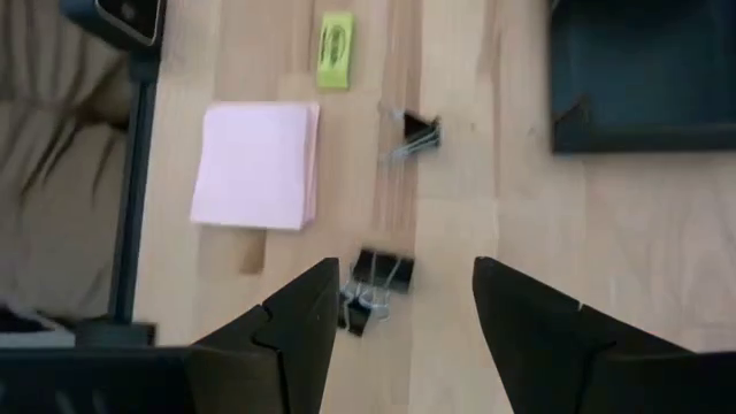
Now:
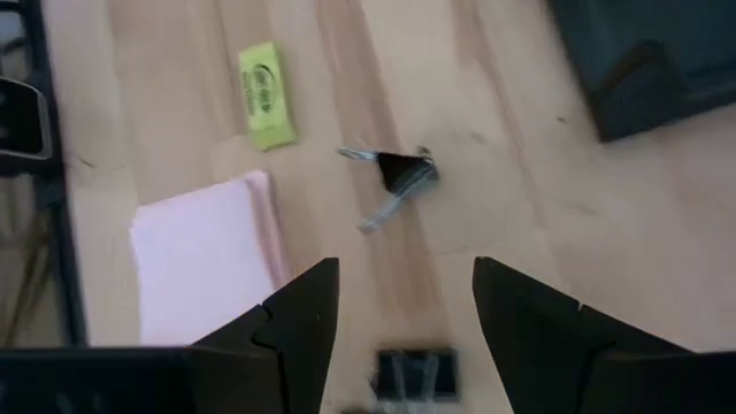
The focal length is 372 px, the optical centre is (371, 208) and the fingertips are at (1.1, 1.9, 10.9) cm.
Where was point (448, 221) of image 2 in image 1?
[436, 176]
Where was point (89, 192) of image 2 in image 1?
[174, 80]
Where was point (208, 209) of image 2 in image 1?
[270, 120]
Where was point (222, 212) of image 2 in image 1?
[280, 125]
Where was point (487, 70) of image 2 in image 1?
[493, 84]
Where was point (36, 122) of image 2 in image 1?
[154, 11]
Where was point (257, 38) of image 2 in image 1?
[340, 6]
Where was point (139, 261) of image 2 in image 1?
[204, 147]
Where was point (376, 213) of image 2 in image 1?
[389, 153]
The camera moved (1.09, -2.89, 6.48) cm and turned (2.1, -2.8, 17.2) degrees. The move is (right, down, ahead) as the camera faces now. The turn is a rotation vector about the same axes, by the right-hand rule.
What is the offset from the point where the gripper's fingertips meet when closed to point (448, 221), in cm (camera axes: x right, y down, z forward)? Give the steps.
Match in image 1: (436, 176)
Lens distortion: small
With the camera's turn undone = (436, 176) rotated by (-2.1, 2.8, -17.2) degrees = (444, 169)
Disparity in y = 169 − 221 = -52 px
Pixels from centre = 169 − 208 = -39 px
Depth = (focal length × move down − pixels from centre × move ahead) / disparity = (372 × (-2.89) − (-39) × 6.48) / (-52) = (-1075.08 − (-252.72)) / (-52) = -822.36 / (-52) = 15.8 cm
Right of the camera = (x − centre x) × depth / focal length = (448 − 371) × 15.8 / 372 = 3.3 cm
Down from the camera = (y − centre y) × depth / focal length = (221 − 208) × 15.8 / 372 = 0.6 cm
Offset = (right, down, depth) − fingertips = (3.3, 0.6, 15.8) − (1.1, 1.9, 10.9) = (2.2, -1.3, 4.9) cm
Between the fingers? no
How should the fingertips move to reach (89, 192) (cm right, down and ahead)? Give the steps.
Match in image 1: (174, 80)
Lens distortion: small
With the camera's turn undone = (174, 80) rotated by (-2.1, 2.8, -17.2) degrees = (172, 157)
Disparity in x = 172 − 89 = 83 px
Pixels from centre = 172 − 371 = -199 px
Depth = (focal length × move right − pixels from centre × move ahead) / disparity = (372 × 1.09 − (-199) × 6.48) / 83 = (405.48 − (-1289.52)) / 83 = 1695 / 83 = 20.4 cm
Right of the camera ≈ -15.7 cm
Down from the camera ≈ -0.9 cm
Offset = (right, down, depth) − fingertips = (-15.7, -0.9, 20.4) − (1.1, 1.9, 10.9) = (-16.8, -2.8, 9.5) cm
Between the fingers? no
